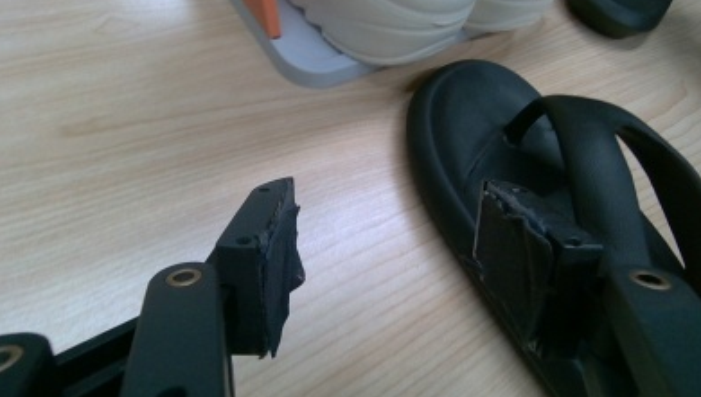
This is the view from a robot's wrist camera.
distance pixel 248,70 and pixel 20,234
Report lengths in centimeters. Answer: About 12.8 centimeters.
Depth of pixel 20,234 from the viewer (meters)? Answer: I'd say 0.148 meters.
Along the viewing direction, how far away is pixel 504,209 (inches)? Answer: Roughly 3.7 inches from the viewpoint.
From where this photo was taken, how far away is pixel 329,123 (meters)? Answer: The depth is 0.212 meters.
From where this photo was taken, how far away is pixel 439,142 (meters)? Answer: I'd estimate 0.200 meters.
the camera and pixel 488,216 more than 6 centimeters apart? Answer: yes
